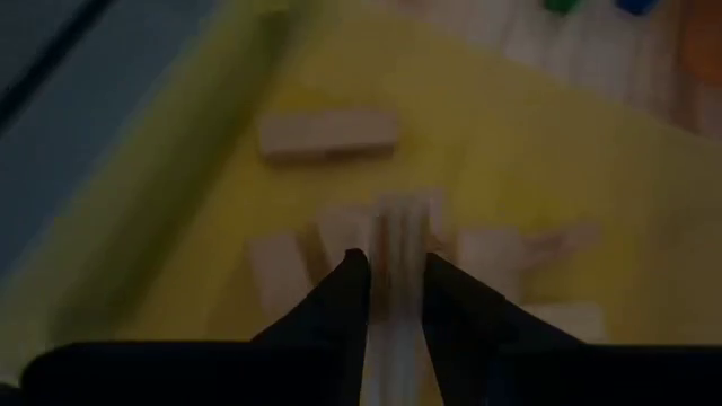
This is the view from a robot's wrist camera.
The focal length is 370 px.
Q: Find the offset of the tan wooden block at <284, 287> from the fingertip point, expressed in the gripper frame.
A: Left: 46 mm, down: 37 mm, forward: 48 mm.
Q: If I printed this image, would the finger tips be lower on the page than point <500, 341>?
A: No.
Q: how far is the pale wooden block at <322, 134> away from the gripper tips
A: Around 111 mm.
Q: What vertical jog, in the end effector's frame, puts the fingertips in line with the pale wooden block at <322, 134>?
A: Up: 24 mm.
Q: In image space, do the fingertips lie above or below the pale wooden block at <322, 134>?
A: Below.
